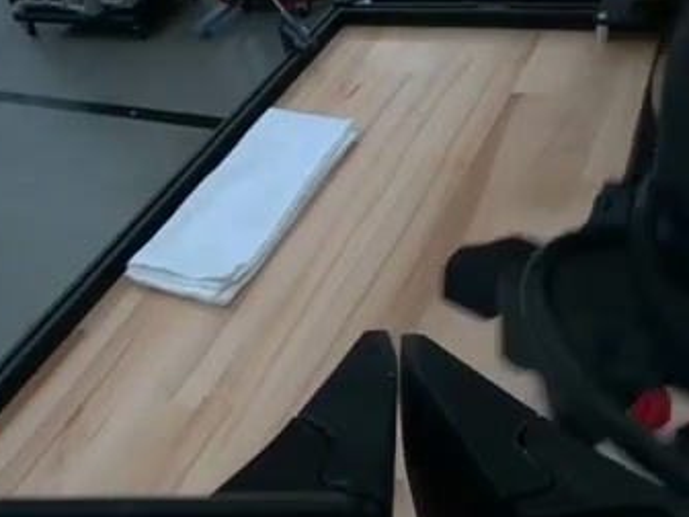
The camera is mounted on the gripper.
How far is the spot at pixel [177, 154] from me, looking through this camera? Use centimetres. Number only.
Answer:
243.7
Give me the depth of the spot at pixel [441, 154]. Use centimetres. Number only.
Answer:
60.3
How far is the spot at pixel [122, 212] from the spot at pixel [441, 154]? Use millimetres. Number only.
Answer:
1866
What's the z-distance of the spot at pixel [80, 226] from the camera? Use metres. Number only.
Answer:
2.256
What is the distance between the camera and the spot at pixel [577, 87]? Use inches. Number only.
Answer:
24.8
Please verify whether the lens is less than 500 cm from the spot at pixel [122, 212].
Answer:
yes
